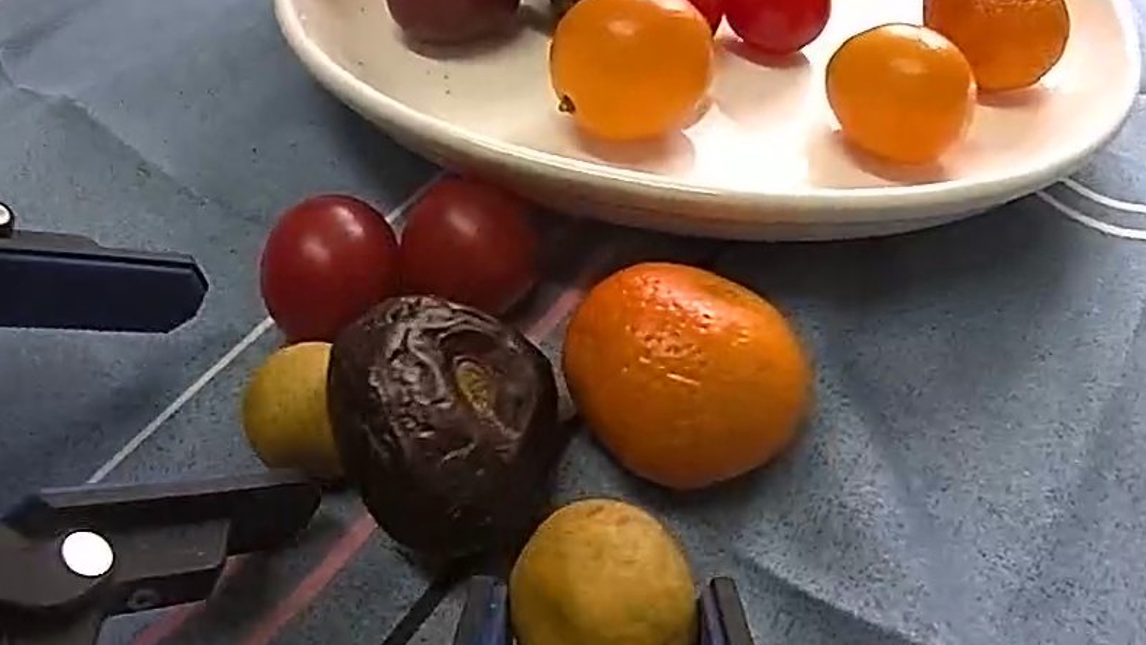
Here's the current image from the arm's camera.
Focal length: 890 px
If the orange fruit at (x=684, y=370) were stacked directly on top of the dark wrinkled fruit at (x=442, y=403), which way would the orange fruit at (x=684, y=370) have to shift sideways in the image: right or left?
left
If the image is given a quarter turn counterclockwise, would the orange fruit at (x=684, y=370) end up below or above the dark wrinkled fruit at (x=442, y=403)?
above
